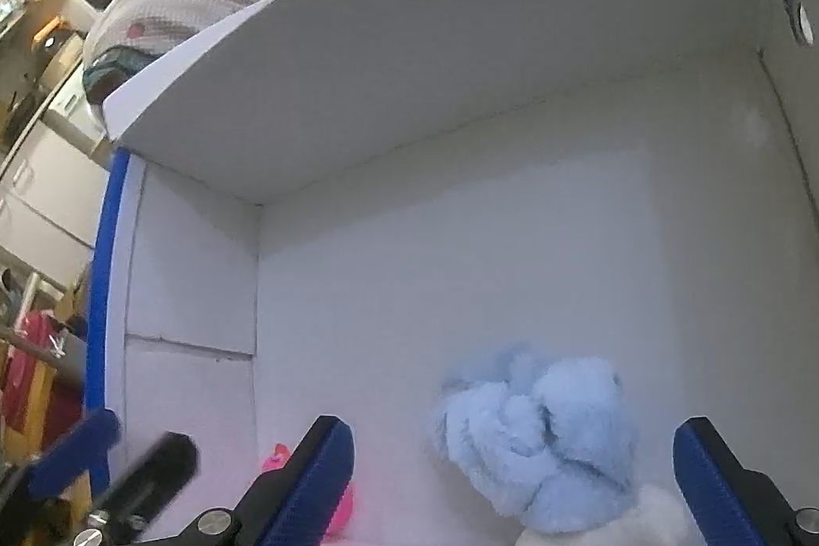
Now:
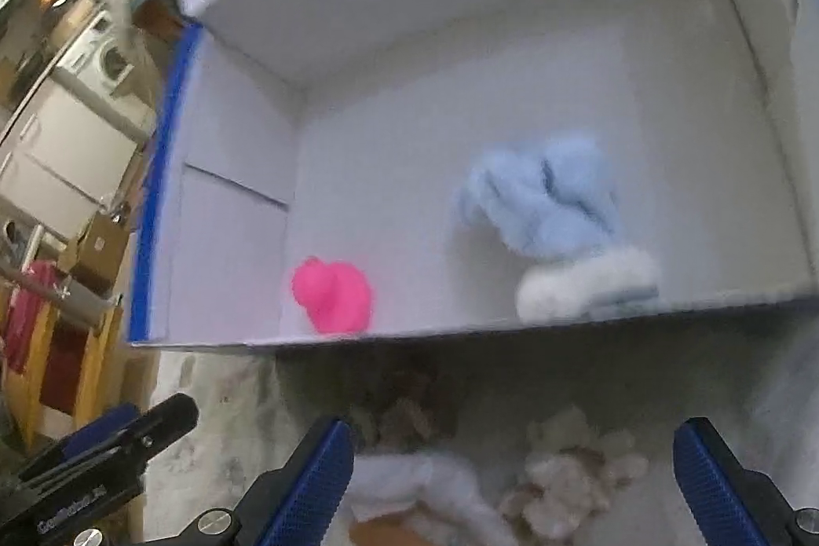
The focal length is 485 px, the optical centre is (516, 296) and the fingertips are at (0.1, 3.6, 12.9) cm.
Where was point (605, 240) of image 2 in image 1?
[618, 506]
